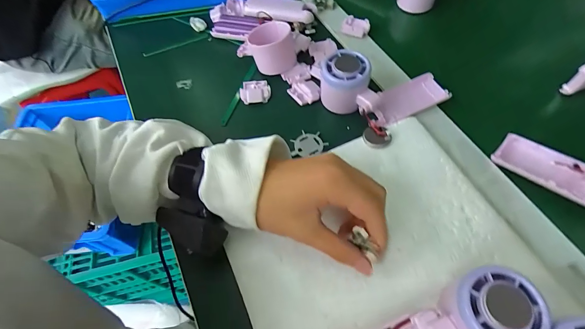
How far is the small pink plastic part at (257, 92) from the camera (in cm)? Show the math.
Edges: (239, 92), (271, 92)
Physical span ≈ 4.2 cm
Apparent span = 271 − 239 = 32 px
Focal length ≈ 320 px
Depth = focal length × physical span ÷ apparent span = 320 × 4.2 ÷ 32 = 42.0 cm
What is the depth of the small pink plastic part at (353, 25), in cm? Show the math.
Edges: (341, 23), (369, 29)
Physical span ≈ 4.1 cm
Apparent span = √((369 − 341)² + (29 − 23)²) = 29 px
Depth = focal length × physical span ÷ apparent span = 320 × 4.1 ÷ 29 = 45.2 cm
